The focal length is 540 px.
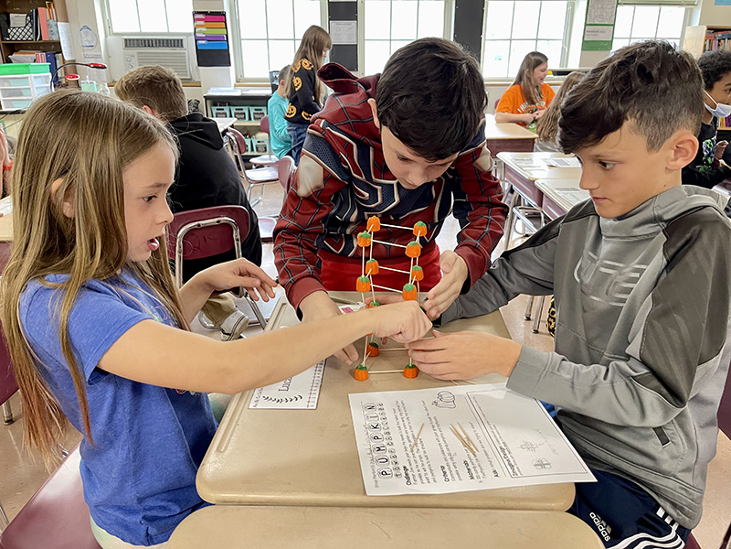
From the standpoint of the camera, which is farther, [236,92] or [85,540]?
[236,92]

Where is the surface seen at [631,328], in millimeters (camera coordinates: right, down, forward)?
(465, 95, 940)

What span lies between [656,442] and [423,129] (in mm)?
672

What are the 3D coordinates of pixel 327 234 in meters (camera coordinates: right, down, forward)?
(-0.10, -0.10, 1.42)

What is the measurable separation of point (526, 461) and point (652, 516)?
271 mm

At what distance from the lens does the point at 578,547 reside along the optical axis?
0.66 m

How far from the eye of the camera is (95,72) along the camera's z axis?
6117 millimetres

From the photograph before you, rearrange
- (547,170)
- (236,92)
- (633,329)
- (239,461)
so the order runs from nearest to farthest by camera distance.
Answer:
(239,461) → (633,329) → (547,170) → (236,92)

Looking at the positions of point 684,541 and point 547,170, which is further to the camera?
point 547,170

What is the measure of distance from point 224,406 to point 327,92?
4.31 metres

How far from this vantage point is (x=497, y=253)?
396 cm

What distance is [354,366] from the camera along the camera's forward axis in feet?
3.45

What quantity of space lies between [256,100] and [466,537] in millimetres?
6364

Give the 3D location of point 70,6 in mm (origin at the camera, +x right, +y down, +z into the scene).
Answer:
(-3290, -2984, 6016)

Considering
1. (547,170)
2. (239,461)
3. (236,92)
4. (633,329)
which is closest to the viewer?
(239,461)

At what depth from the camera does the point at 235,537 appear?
0.67 meters

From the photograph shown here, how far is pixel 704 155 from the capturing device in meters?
2.81

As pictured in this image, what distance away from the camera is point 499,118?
495cm

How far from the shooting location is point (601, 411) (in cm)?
89

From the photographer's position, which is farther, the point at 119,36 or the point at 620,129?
the point at 119,36

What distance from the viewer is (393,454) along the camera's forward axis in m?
0.80

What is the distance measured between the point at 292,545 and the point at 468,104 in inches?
30.9

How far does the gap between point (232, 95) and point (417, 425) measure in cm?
596
